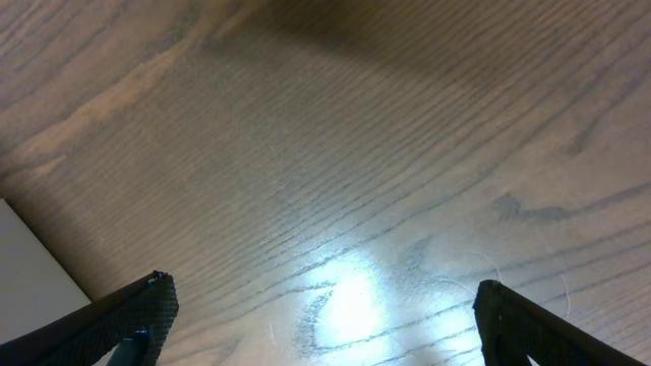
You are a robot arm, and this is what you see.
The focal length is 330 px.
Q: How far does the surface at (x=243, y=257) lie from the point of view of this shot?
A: ~235 mm
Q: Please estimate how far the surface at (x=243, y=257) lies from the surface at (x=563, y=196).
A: ~214 mm
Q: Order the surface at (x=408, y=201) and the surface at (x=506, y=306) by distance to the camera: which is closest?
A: The surface at (x=506, y=306)
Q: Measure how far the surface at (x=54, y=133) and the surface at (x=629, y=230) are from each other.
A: ~387 mm
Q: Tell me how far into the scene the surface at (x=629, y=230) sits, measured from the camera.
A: ~204 mm
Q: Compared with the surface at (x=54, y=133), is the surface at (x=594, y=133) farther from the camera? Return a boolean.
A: False
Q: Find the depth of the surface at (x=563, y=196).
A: ~204 mm
